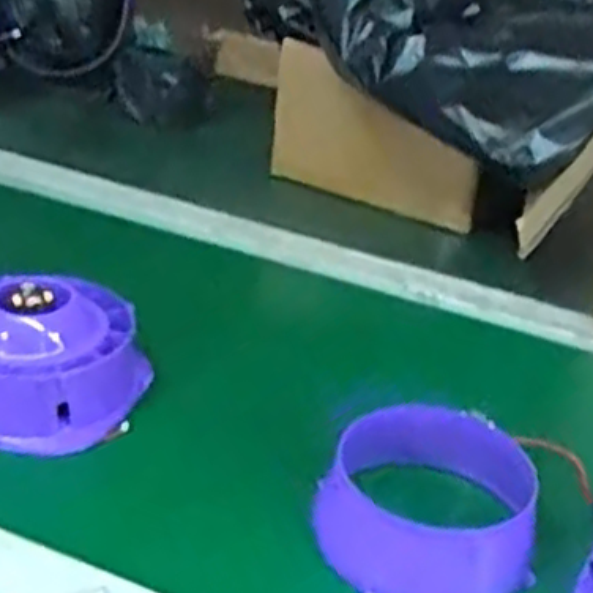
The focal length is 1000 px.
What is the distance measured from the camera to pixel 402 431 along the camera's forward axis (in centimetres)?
60.5

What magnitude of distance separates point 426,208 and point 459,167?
0.053 metres

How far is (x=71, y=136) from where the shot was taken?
3.547 ft

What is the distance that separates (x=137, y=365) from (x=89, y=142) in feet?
1.579

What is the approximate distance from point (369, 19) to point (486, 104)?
0.119 meters

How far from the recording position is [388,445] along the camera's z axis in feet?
2.003

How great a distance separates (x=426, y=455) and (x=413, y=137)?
0.392 meters

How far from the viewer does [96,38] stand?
1.171m

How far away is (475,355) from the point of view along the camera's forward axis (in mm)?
962

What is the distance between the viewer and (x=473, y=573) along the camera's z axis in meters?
0.521

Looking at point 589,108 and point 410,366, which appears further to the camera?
point 410,366

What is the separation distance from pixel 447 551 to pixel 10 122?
73.4 centimetres

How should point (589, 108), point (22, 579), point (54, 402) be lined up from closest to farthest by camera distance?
point (22, 579) < point (54, 402) < point (589, 108)

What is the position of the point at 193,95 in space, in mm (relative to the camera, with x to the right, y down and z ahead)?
(-113, -221, 1103)

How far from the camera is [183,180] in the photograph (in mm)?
1098

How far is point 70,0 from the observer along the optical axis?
1.132 metres

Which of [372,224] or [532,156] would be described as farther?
[372,224]

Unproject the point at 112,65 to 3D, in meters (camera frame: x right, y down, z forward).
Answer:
(-0.199, -0.251, 1.095)

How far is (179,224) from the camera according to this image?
3.031 feet

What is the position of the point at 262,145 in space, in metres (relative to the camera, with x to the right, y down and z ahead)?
(-0.037, -0.165, 1.095)

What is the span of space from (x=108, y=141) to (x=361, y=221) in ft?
1.010

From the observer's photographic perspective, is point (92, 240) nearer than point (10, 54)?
Yes

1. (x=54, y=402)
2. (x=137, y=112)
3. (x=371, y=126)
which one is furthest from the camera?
(x=137, y=112)
